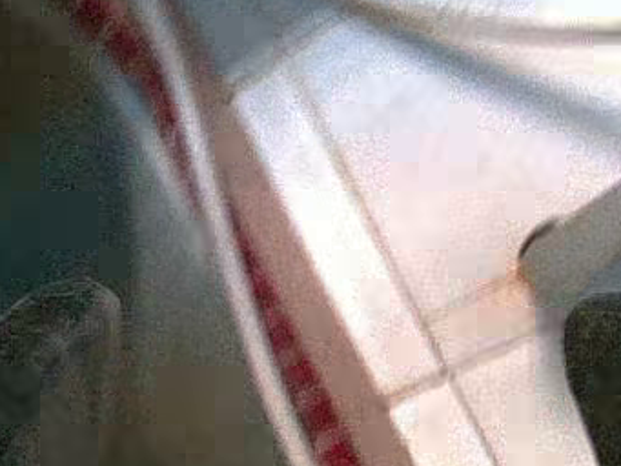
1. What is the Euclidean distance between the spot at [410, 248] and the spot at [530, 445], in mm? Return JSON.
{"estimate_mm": 109}
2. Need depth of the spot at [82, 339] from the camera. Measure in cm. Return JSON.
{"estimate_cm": 8.2}
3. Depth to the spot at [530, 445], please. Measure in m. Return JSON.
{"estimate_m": 0.347}
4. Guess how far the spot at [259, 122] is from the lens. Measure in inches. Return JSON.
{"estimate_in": 15.2}
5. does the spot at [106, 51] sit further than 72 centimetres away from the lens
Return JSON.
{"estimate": false}
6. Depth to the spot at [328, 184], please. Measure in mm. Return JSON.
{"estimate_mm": 376}
